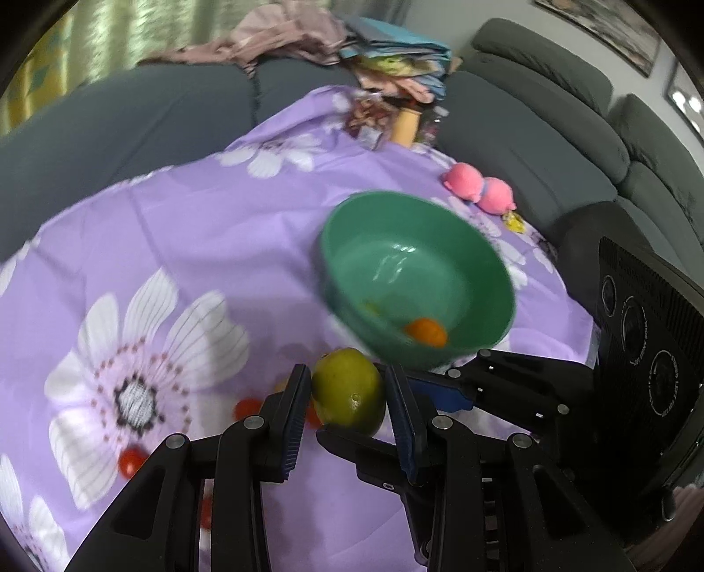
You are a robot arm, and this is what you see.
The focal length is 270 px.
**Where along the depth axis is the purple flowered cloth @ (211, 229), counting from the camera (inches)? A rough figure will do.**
11 in

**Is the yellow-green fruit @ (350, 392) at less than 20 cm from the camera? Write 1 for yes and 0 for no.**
1

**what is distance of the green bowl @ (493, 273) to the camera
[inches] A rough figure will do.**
11 in

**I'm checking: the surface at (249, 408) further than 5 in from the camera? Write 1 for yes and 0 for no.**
1

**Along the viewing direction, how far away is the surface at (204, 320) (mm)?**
203 mm

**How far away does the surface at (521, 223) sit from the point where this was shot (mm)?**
592 mm

